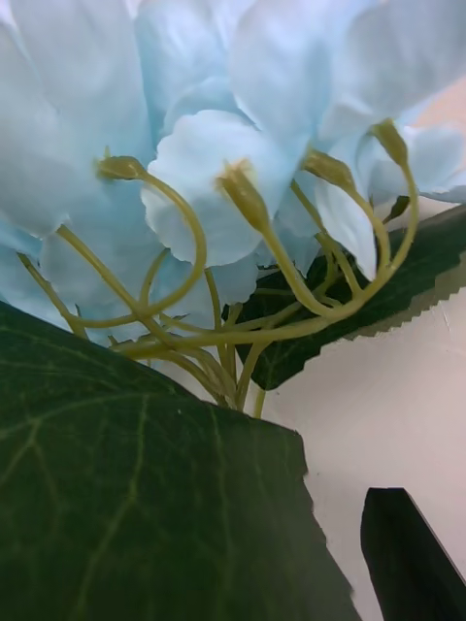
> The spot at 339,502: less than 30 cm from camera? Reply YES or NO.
YES
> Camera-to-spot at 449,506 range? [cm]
~14.5 cm
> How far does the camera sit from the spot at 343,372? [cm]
~14.3 cm
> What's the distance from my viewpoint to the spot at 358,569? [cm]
~14.7 cm
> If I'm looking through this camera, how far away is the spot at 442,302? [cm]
~14.0 cm
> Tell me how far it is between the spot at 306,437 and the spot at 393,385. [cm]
~3.8 cm
